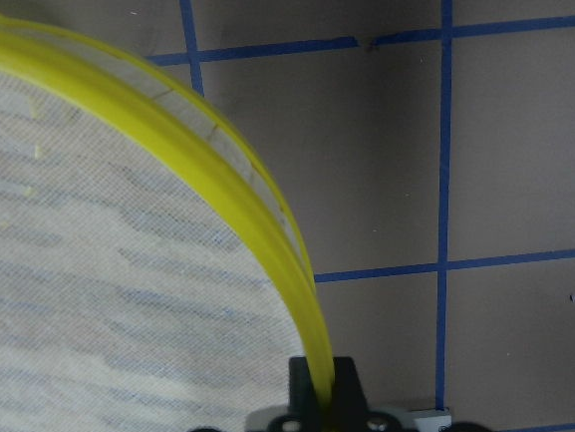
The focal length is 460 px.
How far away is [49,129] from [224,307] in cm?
8.1

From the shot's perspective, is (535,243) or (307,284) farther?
(535,243)

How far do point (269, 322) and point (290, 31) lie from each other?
33.2 cm

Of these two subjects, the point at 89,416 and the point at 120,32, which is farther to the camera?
the point at 120,32

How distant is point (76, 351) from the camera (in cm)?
17.1

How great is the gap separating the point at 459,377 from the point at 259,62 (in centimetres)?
42.5

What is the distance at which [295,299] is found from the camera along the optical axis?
0.415ft

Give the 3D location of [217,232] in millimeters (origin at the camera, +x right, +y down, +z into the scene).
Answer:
(-23, 6, 151)

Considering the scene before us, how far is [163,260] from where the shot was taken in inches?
6.23

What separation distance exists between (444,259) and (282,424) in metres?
0.422

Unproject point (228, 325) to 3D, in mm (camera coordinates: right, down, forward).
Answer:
(-21, 39, 165)

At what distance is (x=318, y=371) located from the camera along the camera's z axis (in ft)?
0.443

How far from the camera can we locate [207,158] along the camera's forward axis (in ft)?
0.369

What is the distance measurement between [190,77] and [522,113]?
32.3 centimetres

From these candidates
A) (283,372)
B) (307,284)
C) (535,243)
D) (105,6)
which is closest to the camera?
(307,284)

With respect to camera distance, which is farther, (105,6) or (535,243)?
(535,243)

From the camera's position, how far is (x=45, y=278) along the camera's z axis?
0.162 m

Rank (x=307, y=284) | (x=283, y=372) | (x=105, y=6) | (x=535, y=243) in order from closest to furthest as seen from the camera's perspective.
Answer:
(x=307, y=284) < (x=283, y=372) < (x=105, y=6) < (x=535, y=243)

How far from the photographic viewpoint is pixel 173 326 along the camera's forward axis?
0.549 feet

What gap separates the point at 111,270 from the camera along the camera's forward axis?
161mm

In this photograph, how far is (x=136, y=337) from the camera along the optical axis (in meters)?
0.169

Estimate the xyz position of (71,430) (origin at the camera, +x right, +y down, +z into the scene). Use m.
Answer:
(-0.085, 0.084, 0.181)

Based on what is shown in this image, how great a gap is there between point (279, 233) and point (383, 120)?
35.2cm
